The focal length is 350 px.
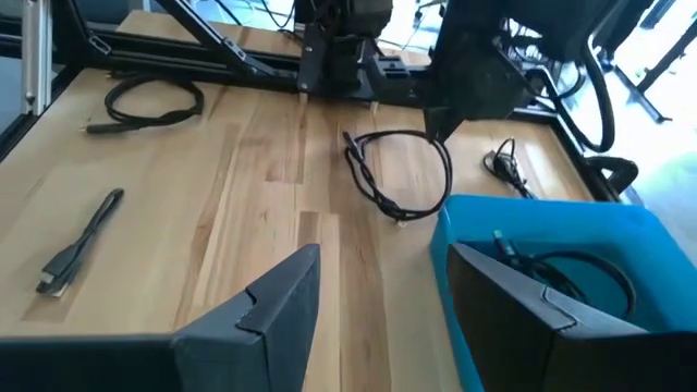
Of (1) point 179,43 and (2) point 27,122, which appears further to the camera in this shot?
(1) point 179,43

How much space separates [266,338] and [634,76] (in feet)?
12.381

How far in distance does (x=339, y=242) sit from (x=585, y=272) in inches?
11.43

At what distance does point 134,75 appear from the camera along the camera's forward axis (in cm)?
49.7

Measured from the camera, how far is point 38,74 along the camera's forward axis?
0.424 m

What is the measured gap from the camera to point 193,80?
20.36 inches

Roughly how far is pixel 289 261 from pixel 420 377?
0.269m

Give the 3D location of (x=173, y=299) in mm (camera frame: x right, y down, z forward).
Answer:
(-163, 92, 314)

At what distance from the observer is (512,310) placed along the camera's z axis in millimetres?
70

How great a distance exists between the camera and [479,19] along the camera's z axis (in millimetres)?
300

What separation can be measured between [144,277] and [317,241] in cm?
16.6

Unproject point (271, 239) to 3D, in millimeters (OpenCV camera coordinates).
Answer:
(-88, 44, 371)

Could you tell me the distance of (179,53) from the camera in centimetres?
53.3

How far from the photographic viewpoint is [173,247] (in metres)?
0.346

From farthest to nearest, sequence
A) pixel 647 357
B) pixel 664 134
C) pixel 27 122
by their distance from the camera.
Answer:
pixel 664 134
pixel 27 122
pixel 647 357

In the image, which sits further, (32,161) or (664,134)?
(664,134)

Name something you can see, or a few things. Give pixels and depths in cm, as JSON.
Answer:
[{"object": "blue bin", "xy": [566, 235], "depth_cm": 42.6}]

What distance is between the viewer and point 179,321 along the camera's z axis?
30.3 cm
